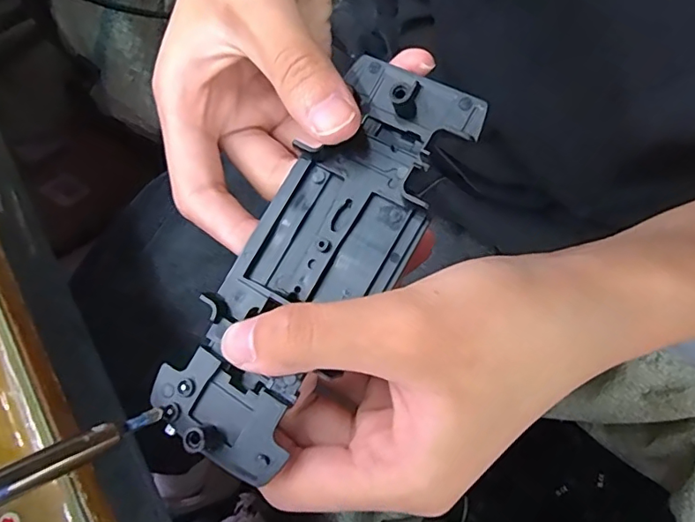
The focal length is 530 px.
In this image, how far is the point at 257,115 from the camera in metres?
0.186

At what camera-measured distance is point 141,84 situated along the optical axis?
522mm

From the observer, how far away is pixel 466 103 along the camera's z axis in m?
0.155

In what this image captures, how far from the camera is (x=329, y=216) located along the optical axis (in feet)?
0.525

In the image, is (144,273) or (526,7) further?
(144,273)

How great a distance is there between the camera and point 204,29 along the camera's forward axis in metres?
0.167

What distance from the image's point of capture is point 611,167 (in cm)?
26.3

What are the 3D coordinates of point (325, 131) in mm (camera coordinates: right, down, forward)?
(-6, -36, 145)

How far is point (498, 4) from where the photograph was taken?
287 mm

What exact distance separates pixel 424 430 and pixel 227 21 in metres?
0.131

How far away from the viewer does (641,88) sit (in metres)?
0.240

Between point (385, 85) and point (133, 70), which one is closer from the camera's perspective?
point (385, 85)

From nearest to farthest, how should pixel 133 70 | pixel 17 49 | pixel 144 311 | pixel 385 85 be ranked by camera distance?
pixel 385 85 → pixel 144 311 → pixel 133 70 → pixel 17 49

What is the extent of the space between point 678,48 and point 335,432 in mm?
215

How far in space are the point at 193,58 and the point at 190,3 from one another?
18 millimetres

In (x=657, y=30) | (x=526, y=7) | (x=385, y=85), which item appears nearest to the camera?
(x=385, y=85)

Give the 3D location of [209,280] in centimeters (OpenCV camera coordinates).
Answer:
(-9.9, 1.4, 37.8)

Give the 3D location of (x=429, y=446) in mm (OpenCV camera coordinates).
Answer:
(21, 47, 133)

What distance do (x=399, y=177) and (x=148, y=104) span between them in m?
0.447

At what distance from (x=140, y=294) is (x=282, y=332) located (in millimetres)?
284

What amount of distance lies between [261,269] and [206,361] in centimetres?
3.2

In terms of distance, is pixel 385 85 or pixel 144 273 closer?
pixel 385 85

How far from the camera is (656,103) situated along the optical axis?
0.233 metres
